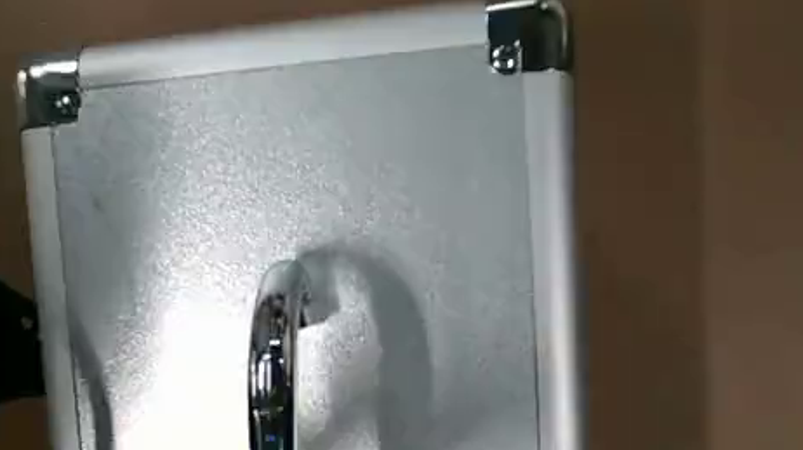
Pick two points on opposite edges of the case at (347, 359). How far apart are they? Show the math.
True size ≈ 14.8 cm
Edges: (48, 390), (576, 337)
Size in the image = √((576 − 48)² + (390 − 337)²) = 531 px
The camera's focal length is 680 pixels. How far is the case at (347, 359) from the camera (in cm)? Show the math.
Depth = focal length × true size ÷ size in the image = 680 × 14.8 ÷ 531 = 19.0 cm
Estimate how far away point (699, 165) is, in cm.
31.0
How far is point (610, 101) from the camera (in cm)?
31.3
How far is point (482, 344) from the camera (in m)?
0.181
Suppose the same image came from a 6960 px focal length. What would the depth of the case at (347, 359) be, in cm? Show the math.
Depth = focal length × true size ÷ size in the image = 6960 × 14.8 ÷ 531 = 194.0 cm
